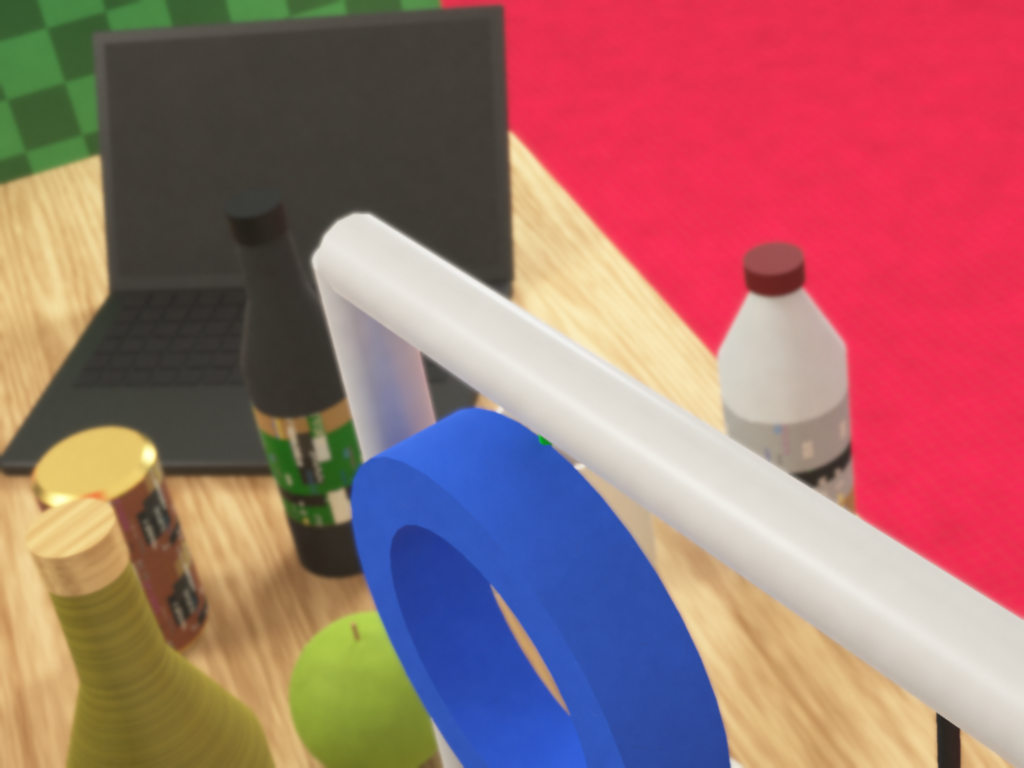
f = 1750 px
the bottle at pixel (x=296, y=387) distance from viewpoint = 3.0 feet
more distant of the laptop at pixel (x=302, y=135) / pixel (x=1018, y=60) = pixel (x=1018, y=60)
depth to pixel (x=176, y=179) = 4.2 feet
